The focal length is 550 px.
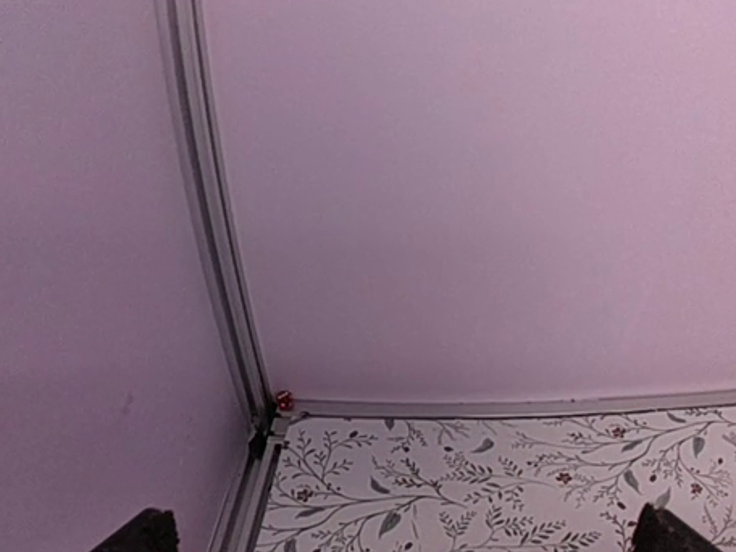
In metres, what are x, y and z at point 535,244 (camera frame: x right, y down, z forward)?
(0.161, -0.030, 0.513)

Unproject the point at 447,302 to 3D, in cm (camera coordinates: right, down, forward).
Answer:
(8.1, 2.7, 55.7)

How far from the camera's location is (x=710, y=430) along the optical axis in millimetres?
522

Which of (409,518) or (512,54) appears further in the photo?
(409,518)

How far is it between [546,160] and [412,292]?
0.617 ft

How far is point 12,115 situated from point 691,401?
70.3 cm

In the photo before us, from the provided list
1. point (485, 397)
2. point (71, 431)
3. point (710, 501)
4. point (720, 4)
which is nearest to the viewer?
point (71, 431)

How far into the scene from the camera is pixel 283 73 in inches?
17.95

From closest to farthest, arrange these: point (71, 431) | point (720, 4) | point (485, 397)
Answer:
point (71, 431) < point (720, 4) < point (485, 397)

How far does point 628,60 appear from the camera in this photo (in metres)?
0.413

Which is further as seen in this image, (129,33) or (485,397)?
(485,397)

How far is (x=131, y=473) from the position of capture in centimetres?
38.7

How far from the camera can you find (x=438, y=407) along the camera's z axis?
1.992ft

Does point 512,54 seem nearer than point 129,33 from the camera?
No

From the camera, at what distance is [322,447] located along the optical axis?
0.569m

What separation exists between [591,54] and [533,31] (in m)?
0.055

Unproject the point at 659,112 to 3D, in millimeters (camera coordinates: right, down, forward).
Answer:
(260, -148, 431)

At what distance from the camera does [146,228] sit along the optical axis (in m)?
0.423

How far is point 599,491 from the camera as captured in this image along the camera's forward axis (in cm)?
48.2

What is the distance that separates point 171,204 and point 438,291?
0.271 m

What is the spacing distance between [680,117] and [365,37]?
292 millimetres

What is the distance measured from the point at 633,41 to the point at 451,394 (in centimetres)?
42.3

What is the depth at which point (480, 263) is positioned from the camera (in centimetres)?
53.0
